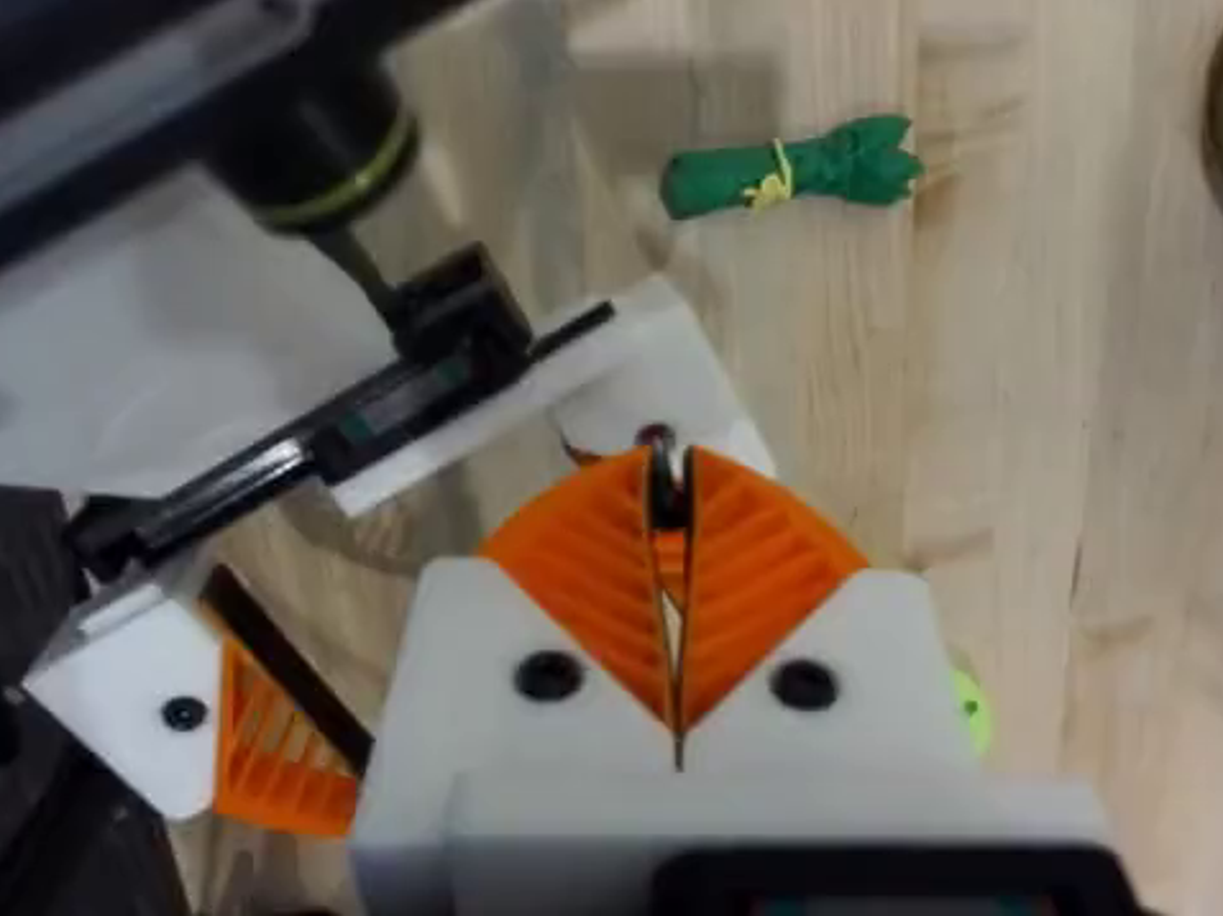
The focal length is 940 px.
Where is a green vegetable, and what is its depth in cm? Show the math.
Pixel: (796, 172)
Opposite edges: (660, 203), (914, 155)
Span in pixels = √((914 − 660)² + (203 − 155)²) = 258 px
Actual span ≈ 10.0 cm
Distance = focal length × actual span ÷ span in pixels = 940 × 10.0 ÷ 258 = 36.4 cm
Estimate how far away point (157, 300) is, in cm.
12.7
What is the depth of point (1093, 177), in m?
0.40
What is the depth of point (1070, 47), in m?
0.38
